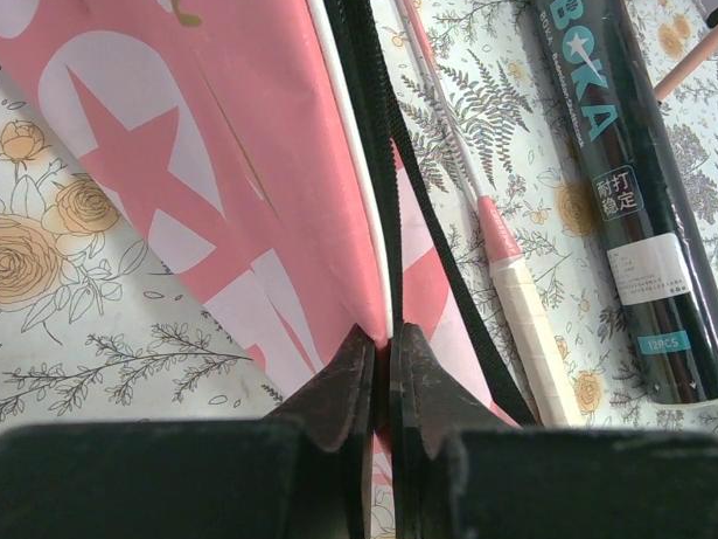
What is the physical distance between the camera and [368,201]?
0.389 feet

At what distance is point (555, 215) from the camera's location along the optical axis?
37.7cm

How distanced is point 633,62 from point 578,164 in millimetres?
84

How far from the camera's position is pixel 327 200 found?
12.0cm

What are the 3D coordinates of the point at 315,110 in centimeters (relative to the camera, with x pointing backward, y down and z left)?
(-11.3, -3.5, 0.9)

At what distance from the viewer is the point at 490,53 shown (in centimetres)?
38.6

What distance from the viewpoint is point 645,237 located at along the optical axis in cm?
34.3

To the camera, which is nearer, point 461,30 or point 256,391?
point 256,391

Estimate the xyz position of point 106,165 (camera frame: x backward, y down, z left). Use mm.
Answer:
(-232, -46, 112)

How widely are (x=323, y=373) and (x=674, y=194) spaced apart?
34.2 cm

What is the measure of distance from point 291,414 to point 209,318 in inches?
7.28

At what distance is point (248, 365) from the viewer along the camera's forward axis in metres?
0.258

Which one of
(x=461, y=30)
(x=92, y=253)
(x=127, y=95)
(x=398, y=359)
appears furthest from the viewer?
(x=461, y=30)

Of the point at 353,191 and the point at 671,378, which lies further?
the point at 671,378

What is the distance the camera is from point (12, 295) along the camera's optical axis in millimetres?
225

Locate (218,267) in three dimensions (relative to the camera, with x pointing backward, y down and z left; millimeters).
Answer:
(-226, -1, 61)

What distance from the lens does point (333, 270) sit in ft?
0.417

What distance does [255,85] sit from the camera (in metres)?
0.128

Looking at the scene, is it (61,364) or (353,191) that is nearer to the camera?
(353,191)

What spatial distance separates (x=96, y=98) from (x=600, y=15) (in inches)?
13.53

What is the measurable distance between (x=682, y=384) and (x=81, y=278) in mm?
375

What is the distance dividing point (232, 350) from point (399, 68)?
8.58 inches

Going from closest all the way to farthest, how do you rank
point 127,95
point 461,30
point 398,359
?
point 398,359 → point 127,95 → point 461,30
